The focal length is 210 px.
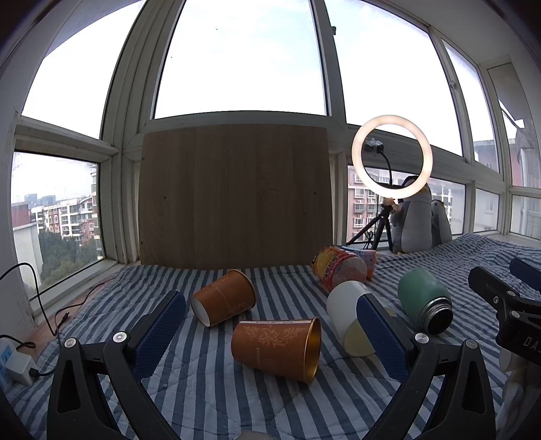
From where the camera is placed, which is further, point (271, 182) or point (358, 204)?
point (358, 204)

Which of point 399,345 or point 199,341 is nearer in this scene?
point 399,345

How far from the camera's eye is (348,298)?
23.7 cm

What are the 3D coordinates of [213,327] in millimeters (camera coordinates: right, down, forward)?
(-84, 139, 270)

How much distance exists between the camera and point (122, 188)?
51.2cm

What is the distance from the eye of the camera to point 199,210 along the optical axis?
1.667 ft

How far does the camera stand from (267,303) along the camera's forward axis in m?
0.344

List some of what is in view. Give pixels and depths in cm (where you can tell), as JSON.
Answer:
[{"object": "power strip", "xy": [5, 379]}, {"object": "green metal bottle", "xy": [424, 305], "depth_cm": 21.3}, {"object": "white cup", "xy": [348, 315], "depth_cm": 20.9}, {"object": "striped blanket", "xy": [210, 389], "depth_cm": 15.7}, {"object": "brown paper cup", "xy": [276, 347], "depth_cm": 16.9}]

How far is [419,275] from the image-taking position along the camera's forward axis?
0.884ft

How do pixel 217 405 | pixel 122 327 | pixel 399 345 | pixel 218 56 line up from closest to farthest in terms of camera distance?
pixel 399 345
pixel 217 405
pixel 122 327
pixel 218 56

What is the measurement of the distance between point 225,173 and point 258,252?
0.220 meters

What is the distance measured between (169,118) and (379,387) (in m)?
0.744

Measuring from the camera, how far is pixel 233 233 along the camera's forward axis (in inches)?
20.52

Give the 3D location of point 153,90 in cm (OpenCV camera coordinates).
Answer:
(-38.3, -45.3, 47.7)

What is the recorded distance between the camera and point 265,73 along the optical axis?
21.18 inches

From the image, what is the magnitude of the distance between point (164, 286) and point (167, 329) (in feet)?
1.158

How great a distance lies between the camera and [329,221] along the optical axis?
55.3 cm

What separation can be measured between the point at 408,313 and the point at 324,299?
15.1 cm
